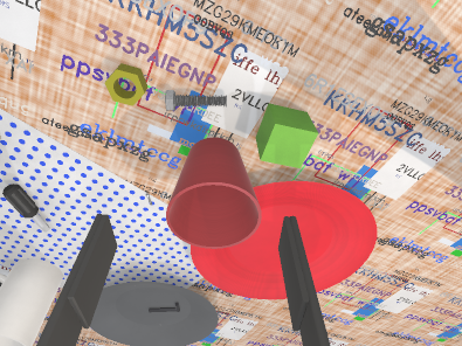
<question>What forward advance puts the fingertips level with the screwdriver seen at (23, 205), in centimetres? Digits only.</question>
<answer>16.9</answer>
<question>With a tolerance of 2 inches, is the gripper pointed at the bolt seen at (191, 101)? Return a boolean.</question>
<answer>True</answer>
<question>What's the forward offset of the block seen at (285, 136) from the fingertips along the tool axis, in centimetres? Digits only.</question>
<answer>15.0</answer>
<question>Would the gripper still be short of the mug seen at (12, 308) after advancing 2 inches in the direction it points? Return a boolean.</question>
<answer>True</answer>
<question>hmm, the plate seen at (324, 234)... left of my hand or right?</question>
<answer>right</answer>
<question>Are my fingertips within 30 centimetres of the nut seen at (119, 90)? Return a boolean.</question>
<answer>True</answer>
